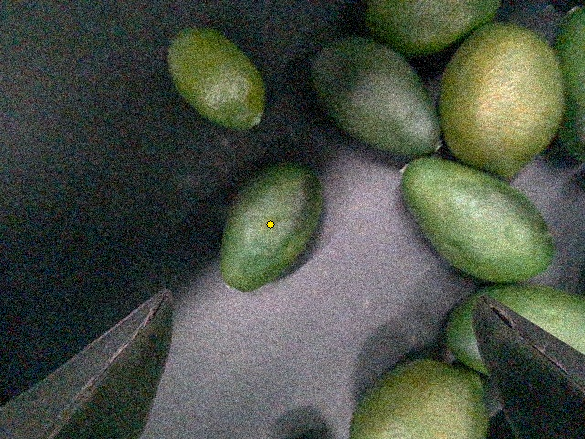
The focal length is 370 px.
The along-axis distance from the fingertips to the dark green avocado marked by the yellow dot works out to 0.119 m.
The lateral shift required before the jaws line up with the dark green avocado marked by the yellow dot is 0.022 m left.
